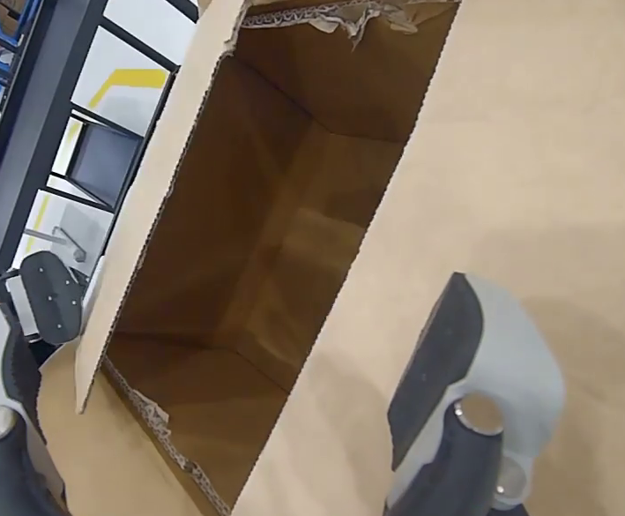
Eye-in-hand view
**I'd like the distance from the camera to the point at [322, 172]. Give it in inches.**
14.5 inches.

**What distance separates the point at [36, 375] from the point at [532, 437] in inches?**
4.1 inches.

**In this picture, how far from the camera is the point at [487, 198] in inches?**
5.1 inches.

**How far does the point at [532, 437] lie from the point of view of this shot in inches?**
3.3 inches.

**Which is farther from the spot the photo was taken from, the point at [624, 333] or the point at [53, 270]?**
The point at [53, 270].

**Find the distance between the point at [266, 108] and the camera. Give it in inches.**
12.5 inches.

